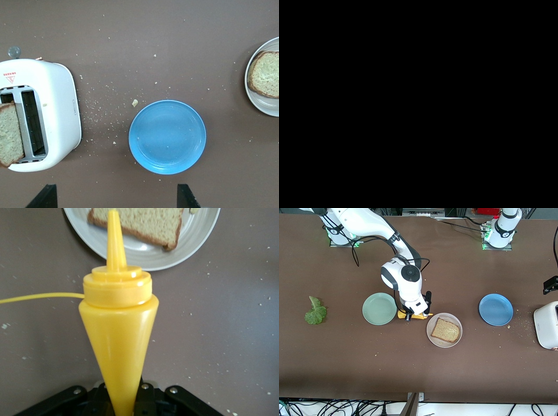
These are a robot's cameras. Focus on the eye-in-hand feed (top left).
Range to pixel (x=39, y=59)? about 52.0 cm
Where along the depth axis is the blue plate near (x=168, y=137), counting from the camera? about 54.5 cm
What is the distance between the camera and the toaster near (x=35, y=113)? about 40.5 cm
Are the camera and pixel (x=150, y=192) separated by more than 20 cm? yes
